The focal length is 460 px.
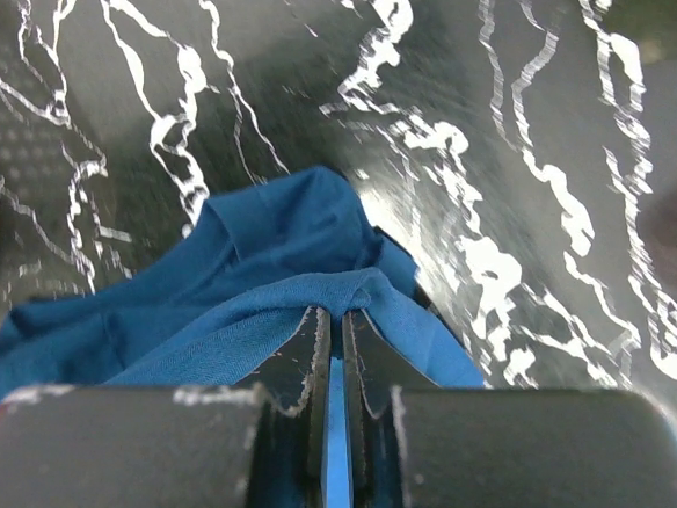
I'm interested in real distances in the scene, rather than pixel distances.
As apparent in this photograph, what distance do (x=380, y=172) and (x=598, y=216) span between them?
0.126 m

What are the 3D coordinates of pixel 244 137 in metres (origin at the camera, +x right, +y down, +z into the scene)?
(-0.049, -0.061, 0.236)

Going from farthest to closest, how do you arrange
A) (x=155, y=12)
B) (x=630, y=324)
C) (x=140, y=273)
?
(x=630, y=324) > (x=140, y=273) > (x=155, y=12)

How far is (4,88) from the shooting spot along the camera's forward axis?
227mm

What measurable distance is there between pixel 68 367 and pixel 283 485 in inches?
9.49

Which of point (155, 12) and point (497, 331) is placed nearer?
point (155, 12)

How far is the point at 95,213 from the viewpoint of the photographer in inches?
9.56

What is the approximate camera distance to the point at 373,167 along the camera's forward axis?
0.794ft

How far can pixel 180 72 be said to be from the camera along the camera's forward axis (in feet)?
0.747

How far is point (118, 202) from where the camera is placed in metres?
0.242

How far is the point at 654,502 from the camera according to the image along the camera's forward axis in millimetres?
29

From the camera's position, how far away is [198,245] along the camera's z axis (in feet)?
0.796

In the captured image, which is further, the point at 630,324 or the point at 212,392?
the point at 630,324

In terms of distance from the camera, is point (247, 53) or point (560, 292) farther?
point (560, 292)

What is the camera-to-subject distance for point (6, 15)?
0.719 ft

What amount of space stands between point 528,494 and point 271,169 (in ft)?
0.737

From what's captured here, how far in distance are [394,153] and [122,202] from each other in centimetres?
14.8

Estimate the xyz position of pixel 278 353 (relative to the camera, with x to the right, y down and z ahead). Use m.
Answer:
(-0.013, 0.021, 0.098)

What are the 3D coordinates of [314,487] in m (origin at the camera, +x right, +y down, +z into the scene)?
(-0.003, 0.032, 0.062)

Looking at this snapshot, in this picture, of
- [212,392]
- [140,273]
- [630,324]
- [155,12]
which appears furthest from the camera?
[630,324]

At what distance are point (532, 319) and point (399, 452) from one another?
0.258m

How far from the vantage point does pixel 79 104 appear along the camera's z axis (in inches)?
9.05

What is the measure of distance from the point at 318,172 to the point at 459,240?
0.286 feet
